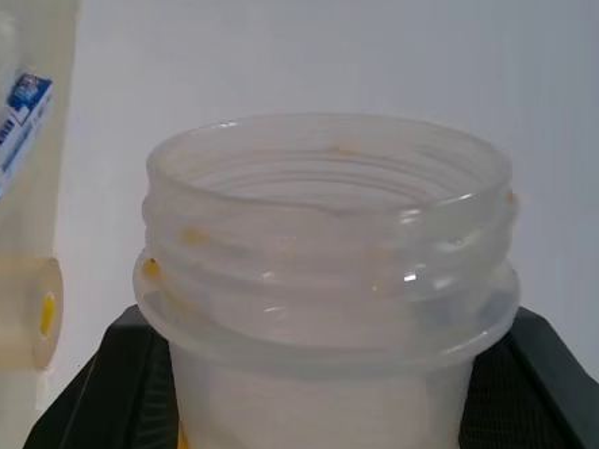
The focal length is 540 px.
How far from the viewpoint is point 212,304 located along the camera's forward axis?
7.2 cm

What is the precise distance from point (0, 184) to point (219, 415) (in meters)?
0.383

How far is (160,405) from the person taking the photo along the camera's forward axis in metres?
0.068

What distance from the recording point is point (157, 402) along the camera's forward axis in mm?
67

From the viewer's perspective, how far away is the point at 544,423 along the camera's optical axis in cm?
6.5

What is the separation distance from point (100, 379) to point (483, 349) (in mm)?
51

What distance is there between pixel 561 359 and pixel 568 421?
1.0 cm

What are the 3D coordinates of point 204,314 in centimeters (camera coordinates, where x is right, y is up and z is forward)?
(-1.3, -1.2, 7.2)

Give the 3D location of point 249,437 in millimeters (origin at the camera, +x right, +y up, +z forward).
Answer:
(-7, -30, 74)

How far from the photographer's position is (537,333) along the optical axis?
0.075 metres

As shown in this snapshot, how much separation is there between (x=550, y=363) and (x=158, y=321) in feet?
0.169

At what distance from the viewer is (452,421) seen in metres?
0.079

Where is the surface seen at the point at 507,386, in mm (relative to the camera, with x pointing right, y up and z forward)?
(27, -21, 72)

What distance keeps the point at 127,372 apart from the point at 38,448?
13mm

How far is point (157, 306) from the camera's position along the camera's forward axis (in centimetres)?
7.3

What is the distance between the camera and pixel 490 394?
0.248ft

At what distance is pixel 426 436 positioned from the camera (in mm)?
78
